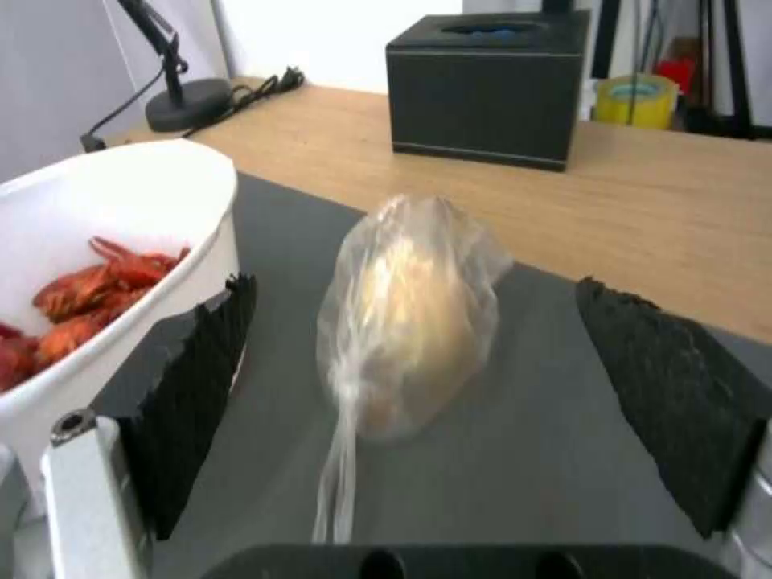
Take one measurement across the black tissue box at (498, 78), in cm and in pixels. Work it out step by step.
True size ~ 20.5 cm
Endpoints: (386, 66), (579, 88)
Size in pixels = sqrt((579 - 386)**2 + (88 - 66)**2) = 194 px
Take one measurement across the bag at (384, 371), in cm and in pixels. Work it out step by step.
True size ~ 10.0 cm
Endpoints: (316, 353), (459, 391)
Size in pixels = sqrt((459 - 316)**2 + (391 - 353)**2) = 148 px
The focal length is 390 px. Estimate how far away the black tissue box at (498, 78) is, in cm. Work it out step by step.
Depth = focal length * true size / size in pixels = 390 * 20.5 / 194 = 41.2 cm
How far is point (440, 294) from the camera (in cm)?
22.2
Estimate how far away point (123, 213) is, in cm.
34.3
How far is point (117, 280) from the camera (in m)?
0.301
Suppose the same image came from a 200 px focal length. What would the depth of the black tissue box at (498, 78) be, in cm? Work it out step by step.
Depth = focal length * true size / size in pixels = 200 * 20.5 / 194 = 21.1 cm
